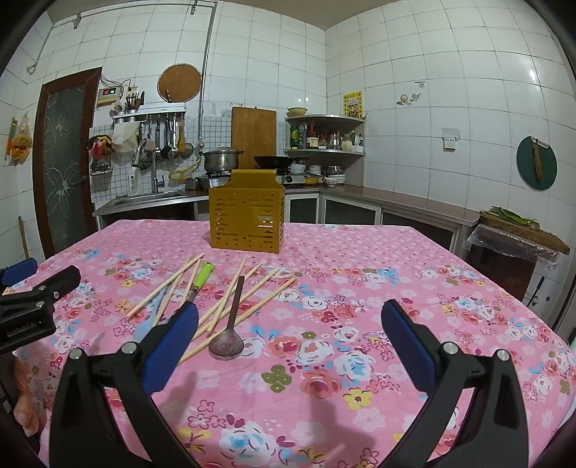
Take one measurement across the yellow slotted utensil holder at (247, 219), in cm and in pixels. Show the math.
Real span: about 15.9 cm
Edges: (208, 210), (284, 211)
Span in the image = sqrt((284 - 208)^2 + (211 - 210)^2) = 76 px
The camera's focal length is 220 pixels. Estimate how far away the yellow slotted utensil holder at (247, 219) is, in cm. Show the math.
Distance = focal length * real span / span in the image = 220 * 15.9 / 76 = 46.0 cm
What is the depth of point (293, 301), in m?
0.29
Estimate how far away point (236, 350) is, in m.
0.20
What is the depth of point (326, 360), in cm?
19.4
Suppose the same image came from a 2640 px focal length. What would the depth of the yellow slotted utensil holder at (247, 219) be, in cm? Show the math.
Distance = focal length * real span / span in the image = 2640 * 15.9 / 76 = 552.3 cm
